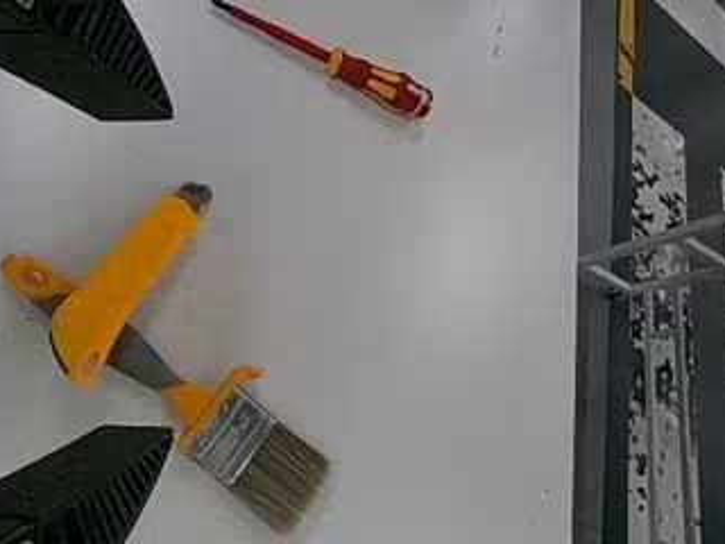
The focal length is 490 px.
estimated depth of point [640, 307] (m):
1.827
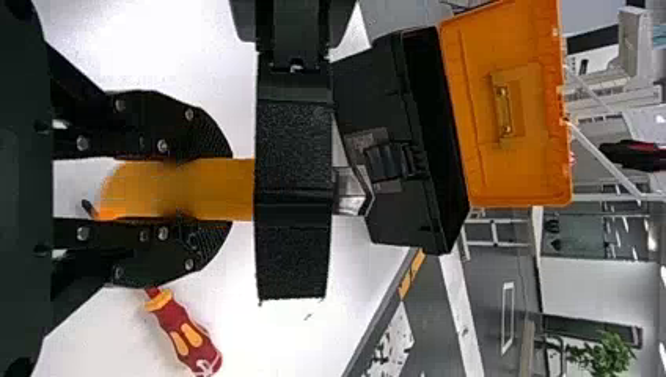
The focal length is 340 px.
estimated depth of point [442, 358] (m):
3.078
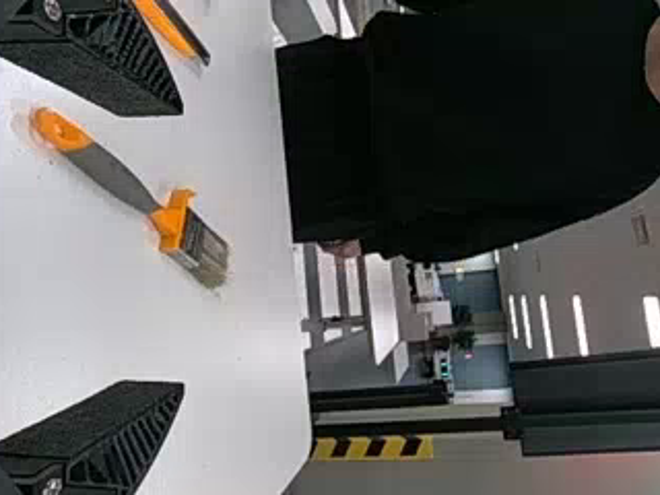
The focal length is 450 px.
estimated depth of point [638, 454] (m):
2.055
